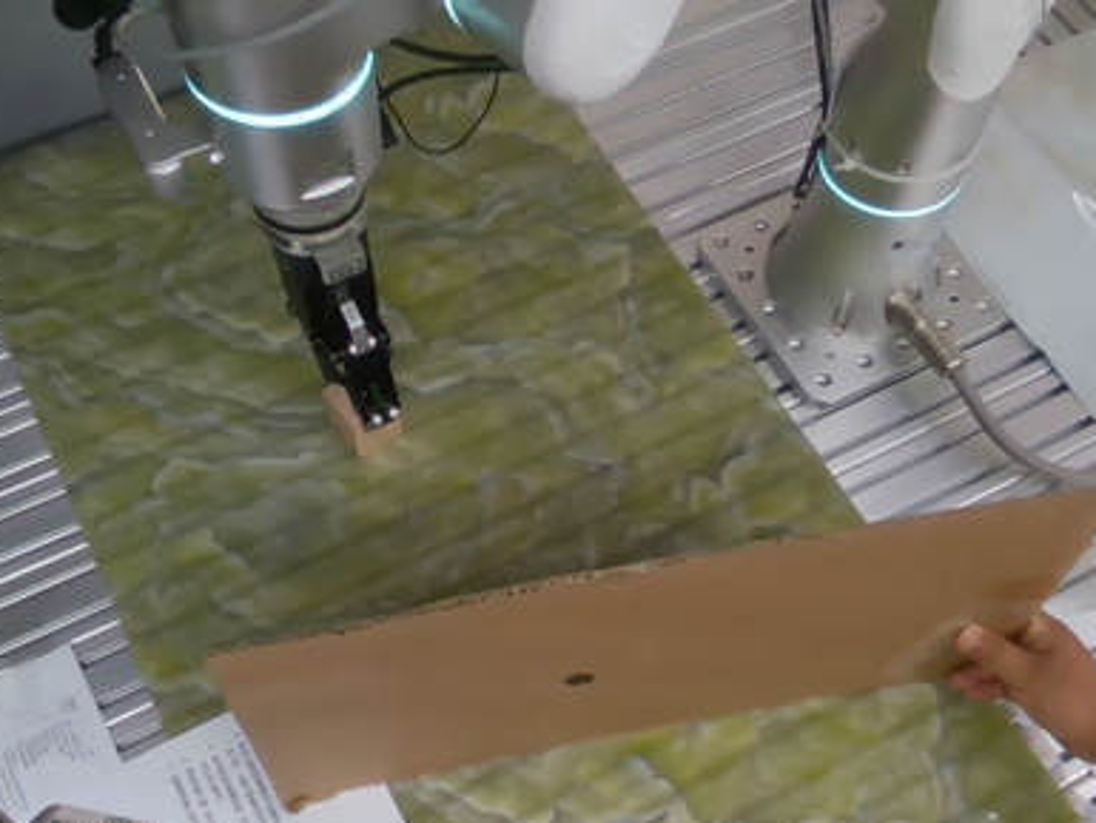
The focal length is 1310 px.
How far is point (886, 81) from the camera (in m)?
0.986
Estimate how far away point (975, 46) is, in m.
0.920
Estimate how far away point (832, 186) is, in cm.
110.0
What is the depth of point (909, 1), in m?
0.916
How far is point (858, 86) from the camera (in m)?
1.015
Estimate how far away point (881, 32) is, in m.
0.972
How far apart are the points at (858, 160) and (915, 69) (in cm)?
10.6
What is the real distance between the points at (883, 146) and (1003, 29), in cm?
13.4
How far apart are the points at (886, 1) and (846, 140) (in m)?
0.131
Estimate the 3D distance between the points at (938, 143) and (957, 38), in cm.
11.9
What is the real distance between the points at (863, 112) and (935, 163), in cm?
7.2
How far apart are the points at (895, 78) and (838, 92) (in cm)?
7.7
